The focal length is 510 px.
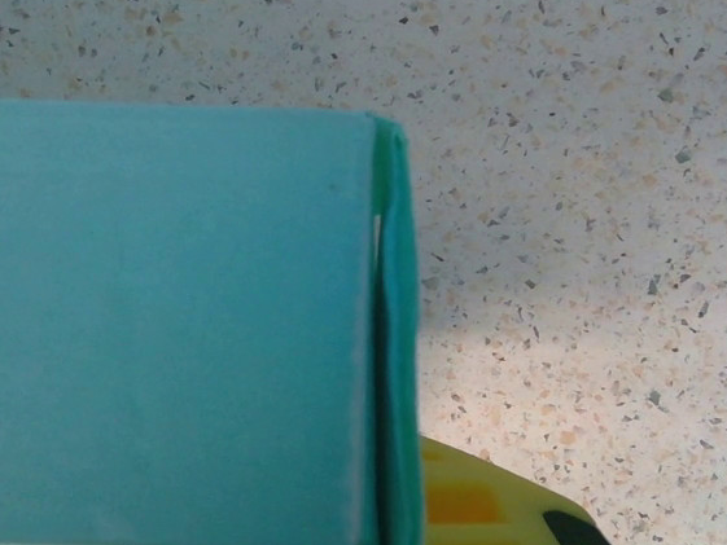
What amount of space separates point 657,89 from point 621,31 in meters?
0.02

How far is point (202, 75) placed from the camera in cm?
13.5

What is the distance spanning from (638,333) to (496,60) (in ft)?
0.28

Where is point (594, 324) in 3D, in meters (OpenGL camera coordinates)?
(0.064, -0.014, -0.141)

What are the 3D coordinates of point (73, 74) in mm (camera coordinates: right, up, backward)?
(-78, 53, -134)

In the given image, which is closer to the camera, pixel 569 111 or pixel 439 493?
pixel 439 493

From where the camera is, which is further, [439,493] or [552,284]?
[552,284]

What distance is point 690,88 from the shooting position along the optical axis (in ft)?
0.45

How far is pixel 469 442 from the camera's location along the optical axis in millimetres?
143

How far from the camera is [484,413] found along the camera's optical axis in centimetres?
14.2

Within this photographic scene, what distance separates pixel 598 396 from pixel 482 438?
1.36 inches

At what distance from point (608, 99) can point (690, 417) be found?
3.66 inches

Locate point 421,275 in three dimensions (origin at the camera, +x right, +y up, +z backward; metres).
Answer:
(0.016, -0.001, -0.140)

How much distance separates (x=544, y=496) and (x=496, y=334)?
0.08m

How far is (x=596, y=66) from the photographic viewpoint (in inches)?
5.37

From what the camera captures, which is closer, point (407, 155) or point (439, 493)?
point (439, 493)

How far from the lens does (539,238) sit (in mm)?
139

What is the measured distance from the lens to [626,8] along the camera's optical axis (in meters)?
0.14

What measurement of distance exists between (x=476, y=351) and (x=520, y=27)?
0.09 meters

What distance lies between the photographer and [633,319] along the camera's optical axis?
0.14 metres

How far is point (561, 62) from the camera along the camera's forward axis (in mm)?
136
